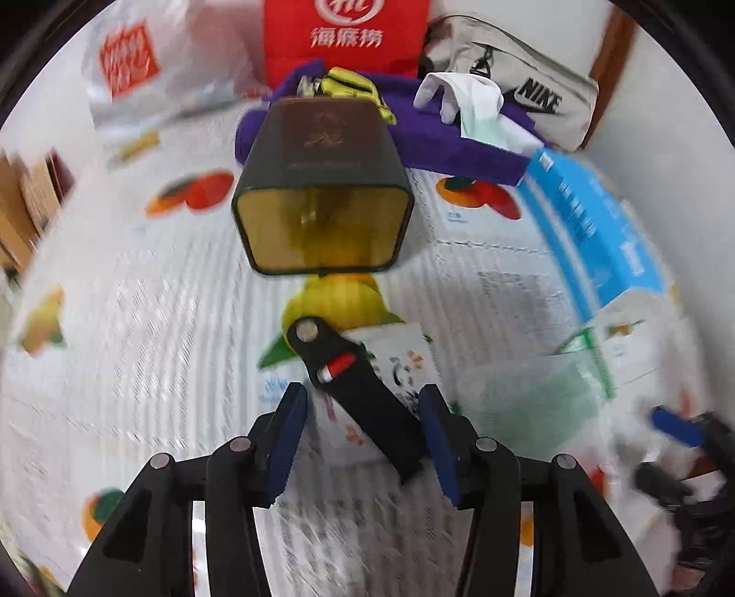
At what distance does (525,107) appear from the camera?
0.296 m

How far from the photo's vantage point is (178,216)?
16.9 centimetres

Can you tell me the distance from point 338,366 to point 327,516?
2.77 inches

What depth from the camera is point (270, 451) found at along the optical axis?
0.073 meters

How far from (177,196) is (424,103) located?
289mm

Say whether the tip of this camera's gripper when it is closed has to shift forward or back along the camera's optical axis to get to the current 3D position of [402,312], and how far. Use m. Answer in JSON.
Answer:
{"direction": "forward", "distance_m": 0.021}

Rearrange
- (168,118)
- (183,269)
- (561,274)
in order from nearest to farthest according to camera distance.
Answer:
(183,269), (561,274), (168,118)

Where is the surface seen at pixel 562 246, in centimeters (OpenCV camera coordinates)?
(16.1, -5.9, 18.1)

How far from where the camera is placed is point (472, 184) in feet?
0.726

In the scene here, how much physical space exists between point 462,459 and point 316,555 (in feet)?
0.274

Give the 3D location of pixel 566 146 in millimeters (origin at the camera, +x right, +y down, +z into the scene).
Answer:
(376, -319, 345)

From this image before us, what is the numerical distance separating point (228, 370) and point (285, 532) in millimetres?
82

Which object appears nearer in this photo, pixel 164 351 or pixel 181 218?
pixel 164 351

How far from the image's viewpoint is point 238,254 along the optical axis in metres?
0.158

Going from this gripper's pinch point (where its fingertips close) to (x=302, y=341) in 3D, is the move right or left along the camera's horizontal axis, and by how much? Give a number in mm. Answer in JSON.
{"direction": "left", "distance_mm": 29}

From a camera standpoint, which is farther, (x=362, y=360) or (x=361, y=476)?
(x=362, y=360)

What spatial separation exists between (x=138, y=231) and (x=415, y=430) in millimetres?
234

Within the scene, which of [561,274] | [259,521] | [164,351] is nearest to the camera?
[259,521]

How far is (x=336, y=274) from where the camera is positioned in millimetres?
158

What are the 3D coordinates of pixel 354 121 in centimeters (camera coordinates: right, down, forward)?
(-0.5, -11.4, 13.3)

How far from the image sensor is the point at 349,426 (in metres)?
0.120

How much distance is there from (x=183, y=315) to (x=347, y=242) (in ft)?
0.327

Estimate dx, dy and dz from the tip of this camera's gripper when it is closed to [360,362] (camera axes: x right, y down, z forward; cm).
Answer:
(-0.1, -1.5, 0.1)

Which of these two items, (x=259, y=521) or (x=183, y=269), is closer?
(x=259, y=521)

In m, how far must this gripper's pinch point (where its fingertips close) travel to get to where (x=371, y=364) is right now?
0.014

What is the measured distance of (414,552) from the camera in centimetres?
9.4

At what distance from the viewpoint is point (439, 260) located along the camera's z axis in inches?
6.81
